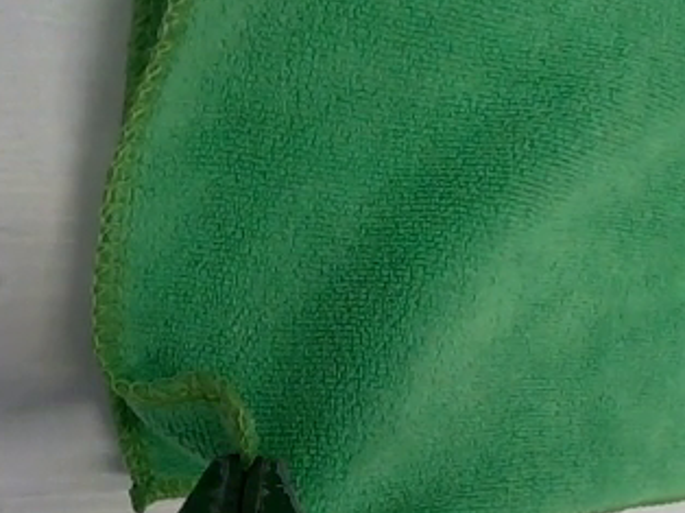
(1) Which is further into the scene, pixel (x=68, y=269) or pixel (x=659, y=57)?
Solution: pixel (x=659, y=57)
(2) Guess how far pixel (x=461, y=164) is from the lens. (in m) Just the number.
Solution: 0.172
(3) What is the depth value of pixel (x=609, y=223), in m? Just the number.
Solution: 0.195
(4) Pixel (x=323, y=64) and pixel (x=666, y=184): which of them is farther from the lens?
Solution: pixel (x=666, y=184)
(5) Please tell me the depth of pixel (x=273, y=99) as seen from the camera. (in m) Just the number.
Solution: 0.151
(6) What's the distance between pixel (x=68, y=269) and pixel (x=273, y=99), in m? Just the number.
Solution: 0.048
